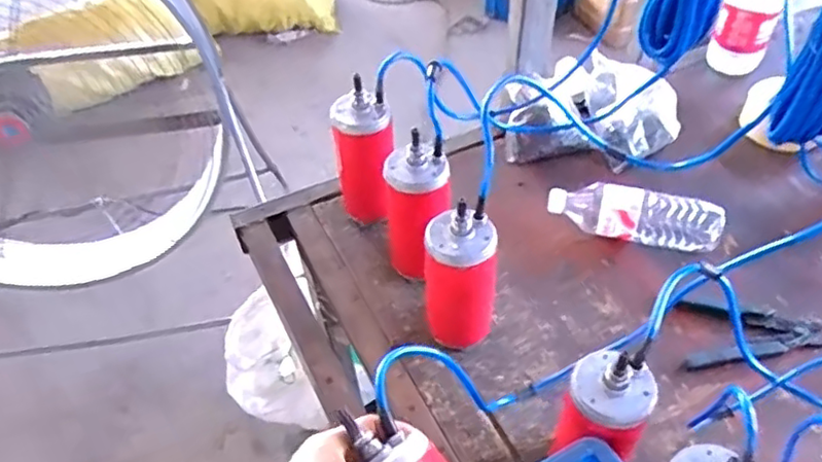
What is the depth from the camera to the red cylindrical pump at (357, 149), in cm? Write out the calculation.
Edge pixels: (355, 73), (376, 222)
Physical span across the view ~ 20.1 cm
Apparent span = sqrt((376 - 355)**2 + (222 - 73)**2) = 150 px
Focal length ~ 650 px
Distance = focal length * physical span / apparent span = 650 * 20.1 / 150 = 87.1 cm
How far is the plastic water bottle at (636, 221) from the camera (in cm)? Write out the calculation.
Edge pixels: (547, 199), (723, 233)
Physical span across the view ~ 24.5 cm
Apparent span = sqrt((723 - 547)**2 + (233 - 199)**2) = 179 px
Distance = focal length * physical span / apparent span = 650 * 24.5 / 179 = 89.0 cm
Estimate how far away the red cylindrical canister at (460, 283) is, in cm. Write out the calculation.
Edge pixels: (460, 200), (460, 350)
Physical span across the view ~ 17.0 cm
Apparent span = 350 - 200 = 150 px
Distance = focal length * physical span / apparent span = 650 * 17.0 / 150 = 73.7 cm
